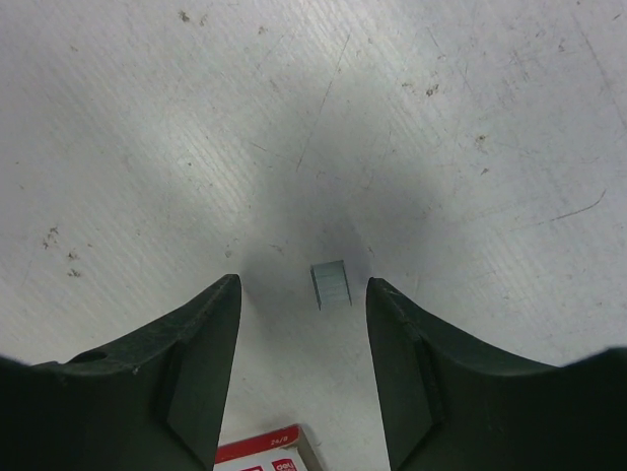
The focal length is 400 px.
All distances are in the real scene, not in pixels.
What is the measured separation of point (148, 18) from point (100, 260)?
9.1cm

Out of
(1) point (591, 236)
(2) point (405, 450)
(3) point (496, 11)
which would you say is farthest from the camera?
(1) point (591, 236)

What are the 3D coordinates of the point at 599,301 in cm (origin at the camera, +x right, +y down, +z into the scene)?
(11.1, 2.6, 15.4)

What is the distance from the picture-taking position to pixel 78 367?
6.3cm

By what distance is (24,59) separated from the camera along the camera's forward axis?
13.6 cm

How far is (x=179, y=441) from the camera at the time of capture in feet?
0.262

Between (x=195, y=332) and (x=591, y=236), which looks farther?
(x=591, y=236)

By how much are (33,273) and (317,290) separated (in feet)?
0.383

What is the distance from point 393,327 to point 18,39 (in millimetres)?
154

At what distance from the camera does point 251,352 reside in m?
0.168

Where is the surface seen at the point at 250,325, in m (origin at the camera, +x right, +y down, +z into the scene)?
(-0.026, 0.037, 0.164)

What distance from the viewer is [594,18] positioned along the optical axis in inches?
4.89

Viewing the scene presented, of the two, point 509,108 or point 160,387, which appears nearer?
point 160,387

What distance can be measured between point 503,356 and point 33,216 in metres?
0.168

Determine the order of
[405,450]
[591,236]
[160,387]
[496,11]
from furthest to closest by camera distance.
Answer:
[591,236]
[496,11]
[405,450]
[160,387]

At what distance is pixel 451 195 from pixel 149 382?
116 mm

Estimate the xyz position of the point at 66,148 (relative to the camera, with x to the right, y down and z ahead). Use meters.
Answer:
(-0.091, -0.032, 0.145)

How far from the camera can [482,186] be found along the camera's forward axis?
0.466 ft

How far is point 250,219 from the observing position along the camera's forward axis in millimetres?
150

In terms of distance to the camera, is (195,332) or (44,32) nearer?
(195,332)

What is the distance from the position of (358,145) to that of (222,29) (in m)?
0.059

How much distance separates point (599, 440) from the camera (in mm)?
37

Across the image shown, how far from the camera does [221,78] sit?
0.443 ft
